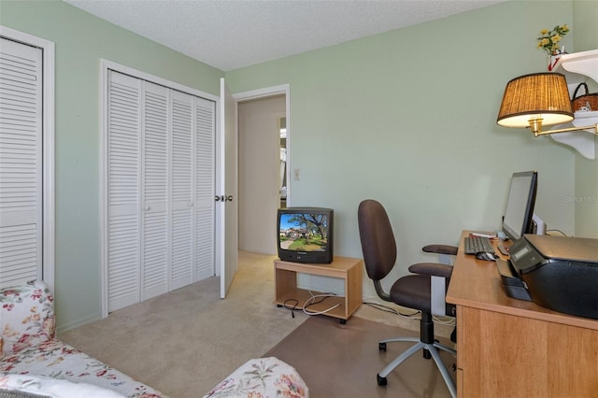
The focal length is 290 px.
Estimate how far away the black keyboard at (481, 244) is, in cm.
164.7
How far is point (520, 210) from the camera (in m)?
1.482
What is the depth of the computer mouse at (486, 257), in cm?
140.7
